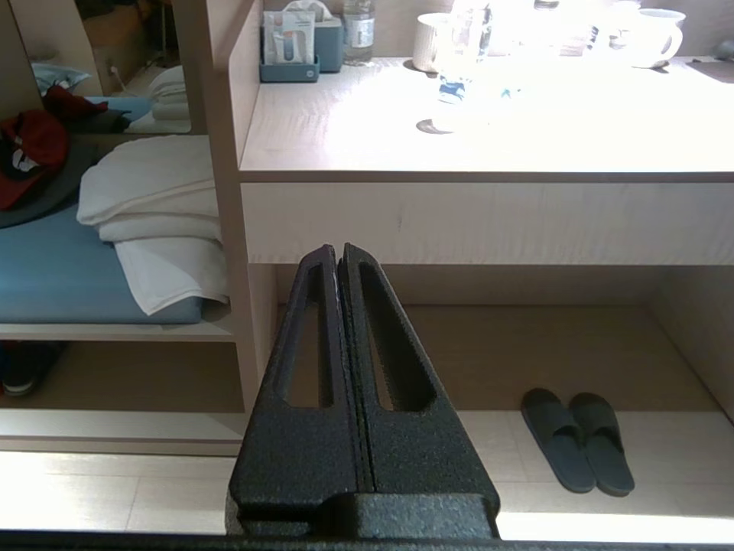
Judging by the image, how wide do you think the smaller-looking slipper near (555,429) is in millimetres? around 104 millimetres
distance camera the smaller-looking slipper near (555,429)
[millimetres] around 1168 millimetres
